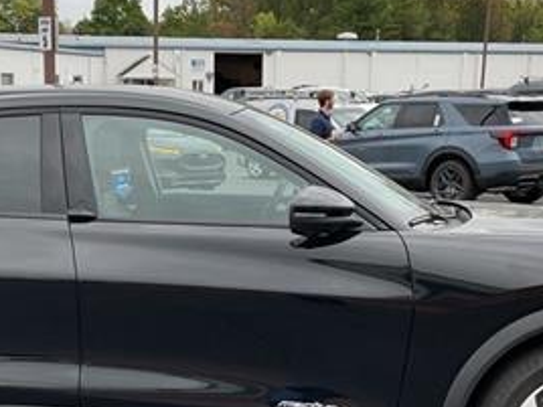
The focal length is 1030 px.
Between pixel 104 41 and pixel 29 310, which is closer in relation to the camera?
pixel 29 310

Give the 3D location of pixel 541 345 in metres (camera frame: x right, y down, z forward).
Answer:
(0.95, 0.50, 3.69)

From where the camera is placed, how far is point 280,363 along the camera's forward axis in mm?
3642

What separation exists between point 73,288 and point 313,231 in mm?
883

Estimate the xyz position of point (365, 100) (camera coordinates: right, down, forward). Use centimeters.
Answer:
(354, -388, 4039)

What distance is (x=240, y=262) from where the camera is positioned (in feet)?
12.0

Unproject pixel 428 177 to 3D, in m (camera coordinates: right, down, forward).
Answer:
(2.27, -0.36, 15.39)

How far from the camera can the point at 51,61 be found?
16.6 m

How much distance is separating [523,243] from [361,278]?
606 mm

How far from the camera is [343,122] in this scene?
23008 millimetres

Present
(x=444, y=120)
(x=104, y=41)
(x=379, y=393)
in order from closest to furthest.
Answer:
(x=379, y=393) < (x=444, y=120) < (x=104, y=41)

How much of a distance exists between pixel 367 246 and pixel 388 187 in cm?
65

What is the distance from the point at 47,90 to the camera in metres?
4.01

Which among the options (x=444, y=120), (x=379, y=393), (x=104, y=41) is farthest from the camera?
(x=104, y=41)

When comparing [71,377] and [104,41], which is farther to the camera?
[104,41]

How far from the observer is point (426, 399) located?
3.65 metres

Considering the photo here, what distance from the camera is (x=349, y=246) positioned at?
3.68 meters

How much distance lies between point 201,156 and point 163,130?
0.18 metres

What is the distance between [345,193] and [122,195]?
32.3 inches

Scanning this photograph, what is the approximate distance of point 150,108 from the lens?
3.90 m

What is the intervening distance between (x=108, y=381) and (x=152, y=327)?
0.27m

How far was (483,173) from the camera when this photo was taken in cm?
1490

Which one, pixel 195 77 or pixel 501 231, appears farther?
pixel 195 77
